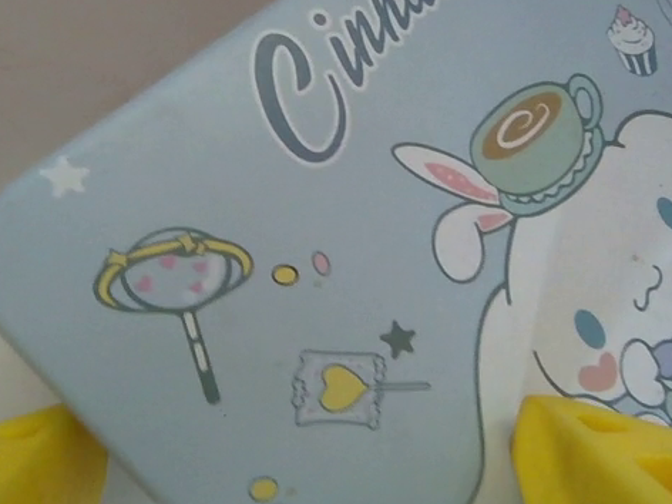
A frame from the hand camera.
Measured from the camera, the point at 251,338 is 0.08 m away.
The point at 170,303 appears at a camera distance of 0.08 m.
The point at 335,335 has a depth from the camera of 0.09 m.
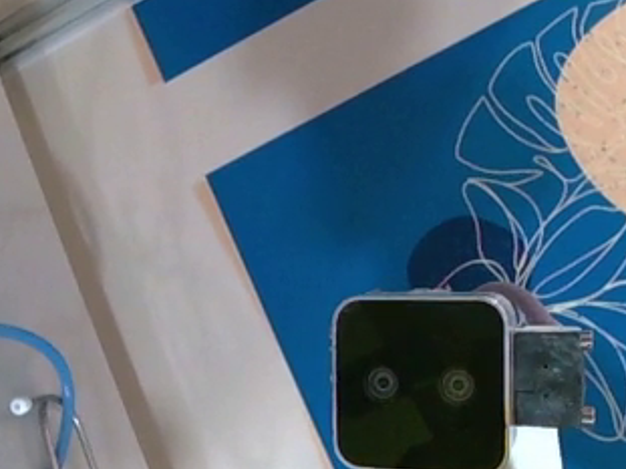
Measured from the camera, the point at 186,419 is 0.75 m away.
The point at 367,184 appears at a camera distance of 0.76 m.
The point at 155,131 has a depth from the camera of 0.82 m.
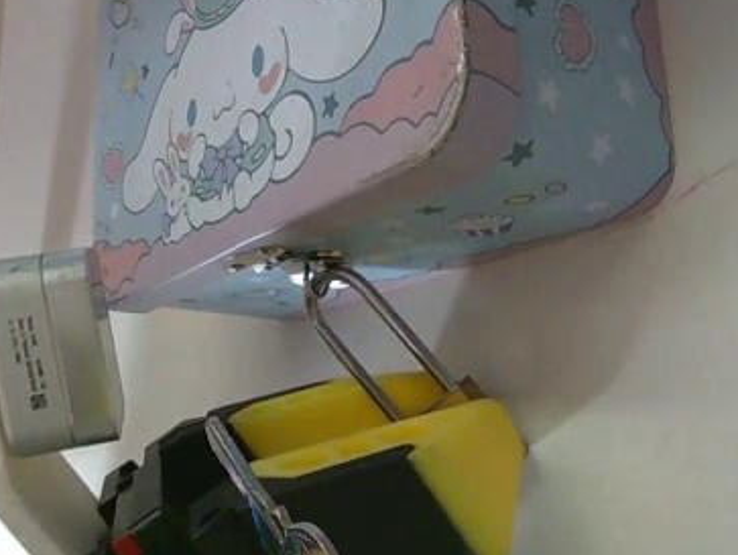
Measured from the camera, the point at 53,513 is 0.18 m away.
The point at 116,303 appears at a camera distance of 0.25 m.
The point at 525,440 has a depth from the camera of 0.21 m.
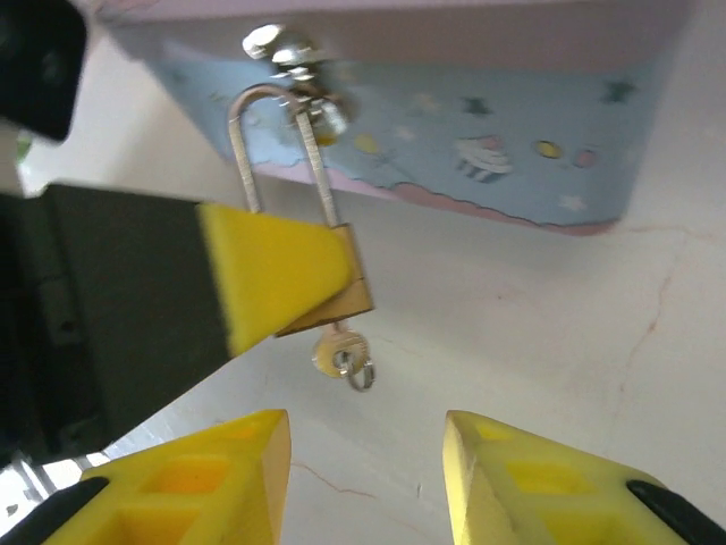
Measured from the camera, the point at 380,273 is 0.20 m away.
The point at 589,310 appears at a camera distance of 0.16 m.
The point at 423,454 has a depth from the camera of 0.18 m.
